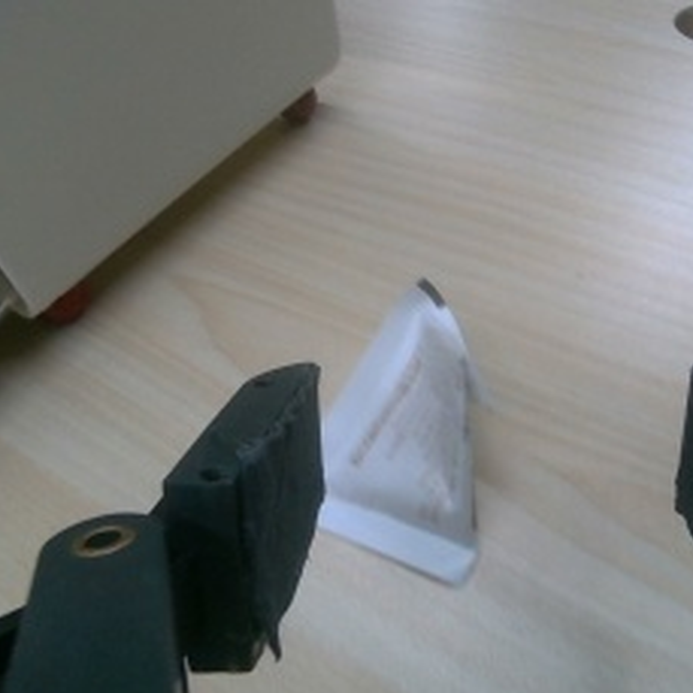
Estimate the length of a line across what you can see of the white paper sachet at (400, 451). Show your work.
True span ≈ 6.6 cm
Edge pixels: (398, 557), (404, 294)
Apparent span = sqrt((404 - 398)^2 + (557 - 294)^2) = 263 px
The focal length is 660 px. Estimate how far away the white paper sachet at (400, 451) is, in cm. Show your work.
Depth = focal length * true span / apparent span = 660 * 6.6 / 263 = 16.6 cm
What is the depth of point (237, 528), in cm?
6.9
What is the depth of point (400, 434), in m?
0.156
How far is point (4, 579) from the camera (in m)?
0.149
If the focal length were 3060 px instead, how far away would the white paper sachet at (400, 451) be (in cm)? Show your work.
Depth = focal length * true span / apparent span = 3060 * 6.6 / 263 = 76.8 cm
